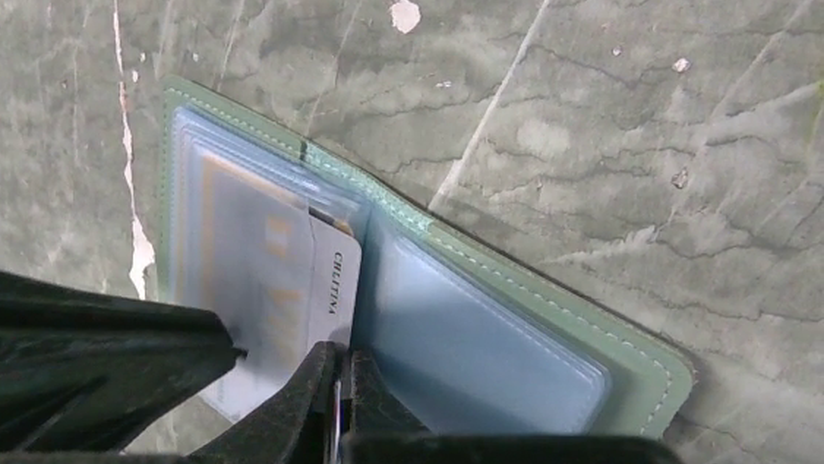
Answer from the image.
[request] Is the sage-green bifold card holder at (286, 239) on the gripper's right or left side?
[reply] left
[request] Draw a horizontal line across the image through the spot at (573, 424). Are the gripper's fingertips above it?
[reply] yes
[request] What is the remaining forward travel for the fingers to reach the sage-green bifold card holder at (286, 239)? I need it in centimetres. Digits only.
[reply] 2.7
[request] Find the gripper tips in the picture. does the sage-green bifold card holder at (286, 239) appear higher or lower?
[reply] higher
